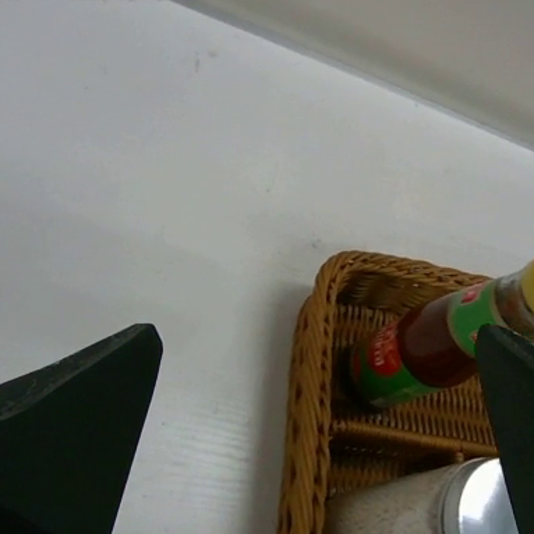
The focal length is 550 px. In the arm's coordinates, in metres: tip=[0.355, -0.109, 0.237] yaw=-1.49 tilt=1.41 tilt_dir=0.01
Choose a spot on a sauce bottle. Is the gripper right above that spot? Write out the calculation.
Sauce bottle: pixel (421, 353)
Going straight down, the gripper lands at: (171, 469)
Offset right in the picture ≈ 0.113 m
Offset up in the picture ≈ 0.054 m
Picture right, in the arm's axes = (cos(yaw), sin(yaw)) = (cos(-1.49), sin(-1.49)) = (0.081, -0.997)
Picture up, in the arm's axes = (-sin(yaw), cos(yaw)) = (0.997, 0.081)
Move = offset right × picture right + offset up × picture up = 0.113 × (0.081, -0.997) + 0.054 × (0.997, 0.081) = (0.063, -0.108) m
Goal = tip + move = (0.355, -0.109) + (0.063, -0.108) = (0.418, -0.217) m
Distance to move = √(0.063² + (-0.108)²) = 0.125 m
Lined up (within 0.02 m)? 0.125 ≥ 0.02, so no
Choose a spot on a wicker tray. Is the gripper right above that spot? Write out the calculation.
Wicker tray: pixel (340, 446)
Going straight down, the gripper lands at: (171, 469)
Offset right in the picture ≈ 0.102 m
Offset up in the picture ≈ 0.018 m
Picture right, in the arm's axes = (cos(yaw), sin(yaw)) = (cos(-1.49), sin(-1.49)) = (0.081, -0.997)
Picture up, in the arm's axes = (-sin(yaw), cos(yaw)) = (0.997, 0.081)
Move = offset right × picture right + offset up × picture up = 0.102 × (0.081, -0.997) + 0.018 × (0.997, 0.081) = (0.026, -0.100) m
Goal = tip + move = (0.355, -0.109) + (0.026, -0.100) = (0.381, -0.209) m
Distance to move = √(0.026² + (-0.100)²) = 0.103 m
Lined up (within 0.02 m)? 0.103 ≥ 0.02, so no
